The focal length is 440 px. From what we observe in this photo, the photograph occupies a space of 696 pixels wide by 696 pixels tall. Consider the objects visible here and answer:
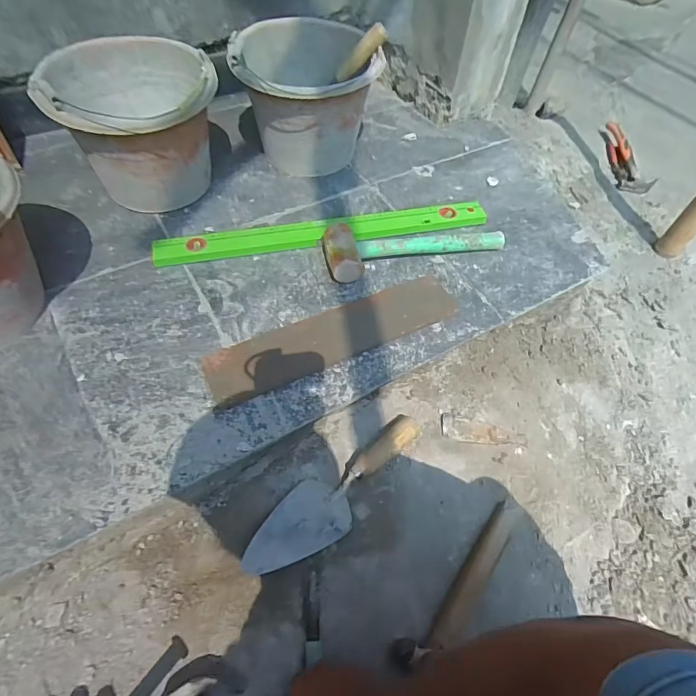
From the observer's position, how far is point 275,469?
2.123 feet

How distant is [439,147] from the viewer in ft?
3.26

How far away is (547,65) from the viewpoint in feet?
4.61

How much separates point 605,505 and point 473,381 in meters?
0.28

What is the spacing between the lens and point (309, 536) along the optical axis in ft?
1.91

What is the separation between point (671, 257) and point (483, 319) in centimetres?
76.7

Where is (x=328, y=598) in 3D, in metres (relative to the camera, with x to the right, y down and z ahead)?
(-0.025, 0.315, 0.557)

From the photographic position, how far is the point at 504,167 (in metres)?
0.97

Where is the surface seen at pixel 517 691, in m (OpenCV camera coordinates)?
(0.106, 0.214, 0.276)

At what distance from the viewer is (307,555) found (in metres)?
0.57

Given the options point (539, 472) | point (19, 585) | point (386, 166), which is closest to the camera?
point (19, 585)

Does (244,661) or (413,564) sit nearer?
(244,661)

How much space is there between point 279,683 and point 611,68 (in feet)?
8.20

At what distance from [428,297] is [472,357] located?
0.511 feet

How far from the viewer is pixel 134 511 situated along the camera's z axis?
0.52 m

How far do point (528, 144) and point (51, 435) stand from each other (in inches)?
55.85

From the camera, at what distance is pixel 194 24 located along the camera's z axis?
37.64 inches

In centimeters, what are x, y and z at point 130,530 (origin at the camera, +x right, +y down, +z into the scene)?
(-27.0, 22.6, 54.9)

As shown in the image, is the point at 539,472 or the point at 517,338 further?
the point at 517,338

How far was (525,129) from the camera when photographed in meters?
1.39

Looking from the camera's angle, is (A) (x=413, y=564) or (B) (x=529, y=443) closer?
(A) (x=413, y=564)

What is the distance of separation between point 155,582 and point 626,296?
1.12 metres

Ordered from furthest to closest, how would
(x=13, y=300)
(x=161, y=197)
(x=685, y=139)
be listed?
(x=685, y=139), (x=161, y=197), (x=13, y=300)
